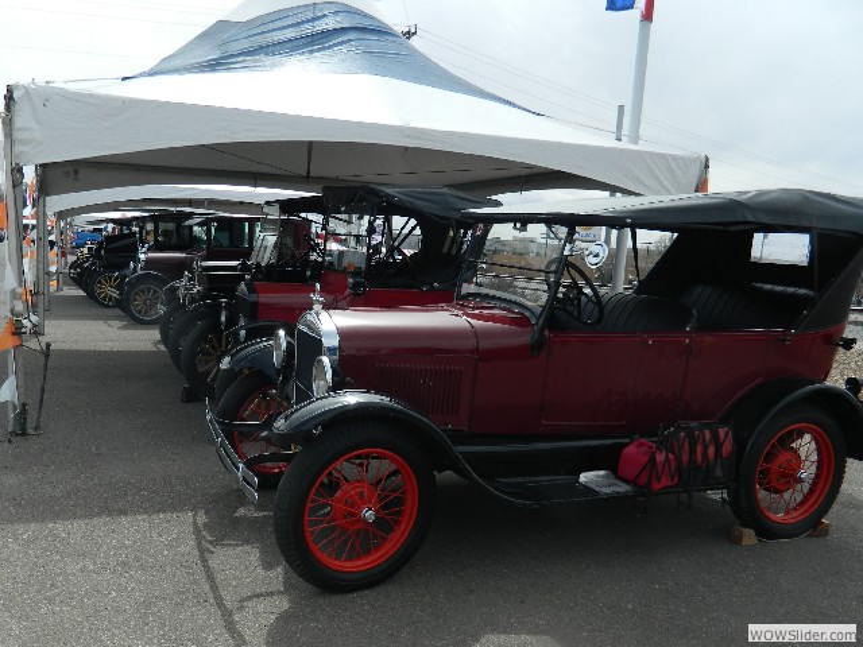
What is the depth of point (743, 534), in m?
3.84
